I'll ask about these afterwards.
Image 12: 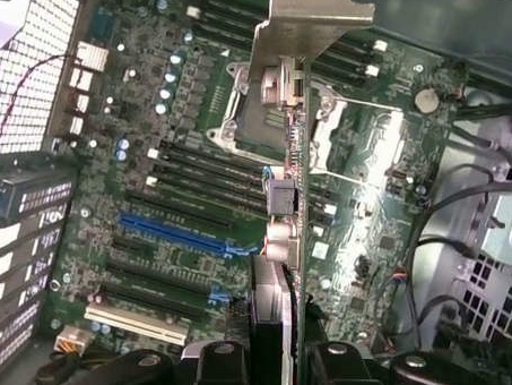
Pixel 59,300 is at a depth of 0.38 m.
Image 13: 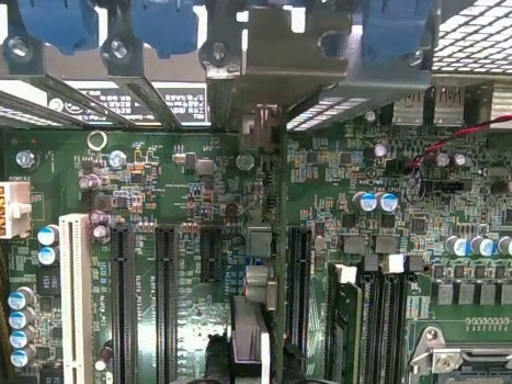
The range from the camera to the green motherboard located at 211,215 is 0.20 m.
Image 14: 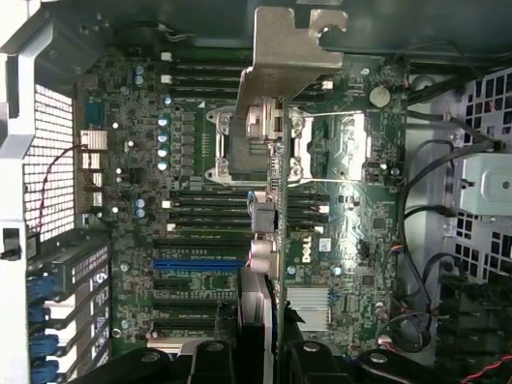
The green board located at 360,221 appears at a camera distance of 0.38 m.
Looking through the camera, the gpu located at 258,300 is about 0.14 m away.
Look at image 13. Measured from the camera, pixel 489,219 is 0.21 m away.
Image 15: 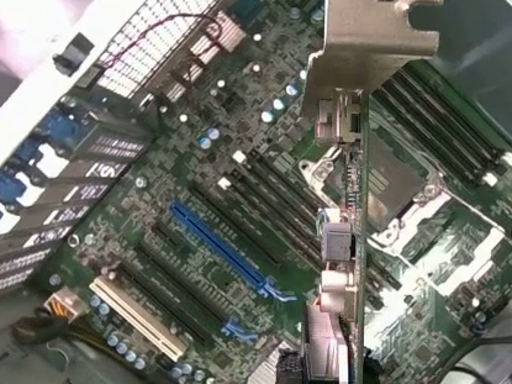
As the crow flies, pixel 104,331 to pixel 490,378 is 0.31 m.
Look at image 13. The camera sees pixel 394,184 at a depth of 0.21 m.
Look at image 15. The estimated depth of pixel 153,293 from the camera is 0.37 m.
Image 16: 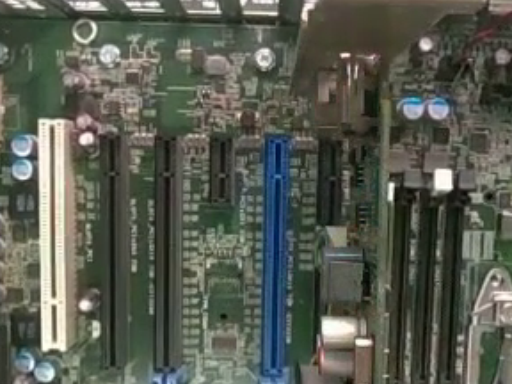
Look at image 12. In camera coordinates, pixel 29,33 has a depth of 0.26 m.
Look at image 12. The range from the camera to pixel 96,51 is 0.32 m.
